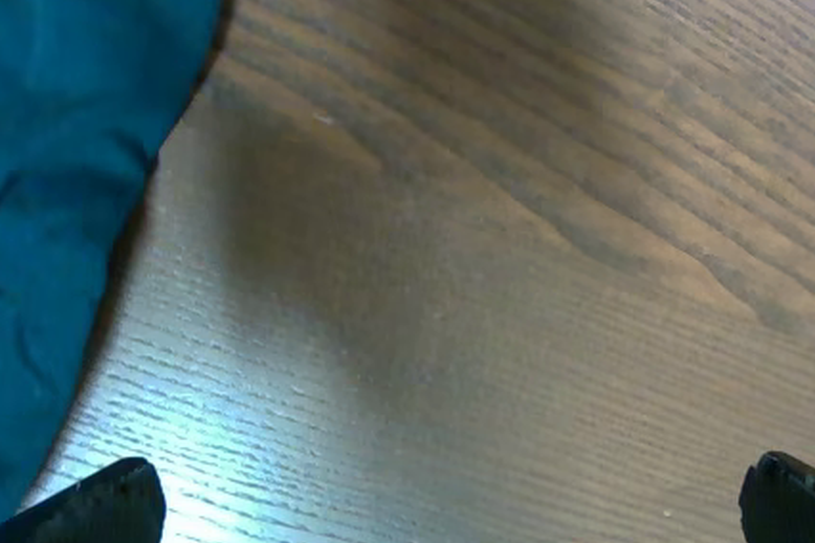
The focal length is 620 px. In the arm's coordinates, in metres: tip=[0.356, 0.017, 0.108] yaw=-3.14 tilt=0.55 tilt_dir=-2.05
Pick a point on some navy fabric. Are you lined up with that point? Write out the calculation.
Navy fabric: at (25, 29)
Where the gripper would land: (354, 377)
Error right in the image ~ -0.092 m
Error up in the image ~ 0.098 m
Image right, in the arm's axes = (cos(yaw), sin(yaw)) = (cos(-3.14), sin(-3.14)) = (-1.000, -0.002)
Image up, in the arm's axes = (-sin(yaw), cos(yaw)) = (0.002, -1.000)
Move = error right * image right + error up * image up = -0.092 * (-1.000, -0.002) + 0.098 * (0.002, -1.000) = (0.092, -0.098) m
Goal = tip + move = (0.356, 0.017) + (0.092, -0.098) = (0.448, -0.081) m
Distance to move = sqrt(0.092**2 + (-0.098)**2) = 0.134 m
Lined up (within 0.02 m)? 0.134 >= 0.02, so no
